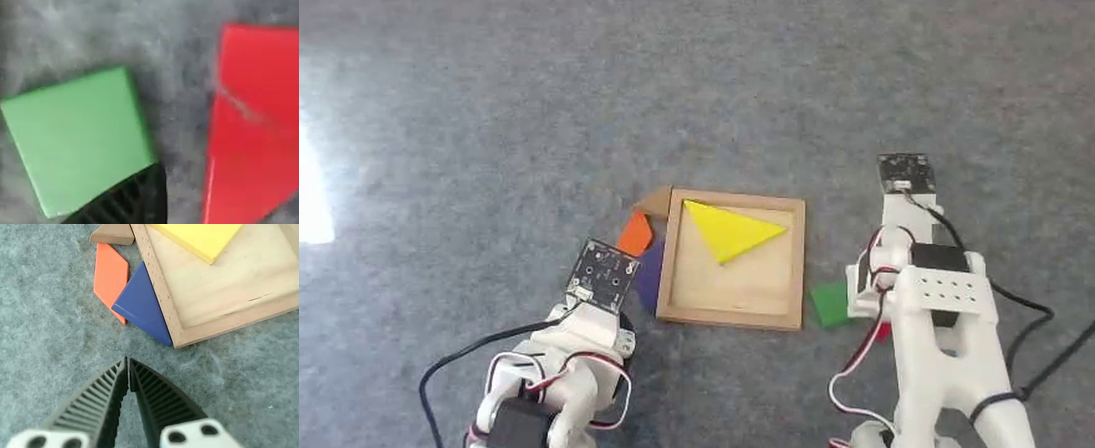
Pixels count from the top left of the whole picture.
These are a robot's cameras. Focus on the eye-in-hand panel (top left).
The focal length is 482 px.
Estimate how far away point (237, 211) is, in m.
0.135
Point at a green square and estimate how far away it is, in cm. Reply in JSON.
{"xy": [77, 139], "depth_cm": 13.4}
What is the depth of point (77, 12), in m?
0.136
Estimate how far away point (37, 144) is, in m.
0.135
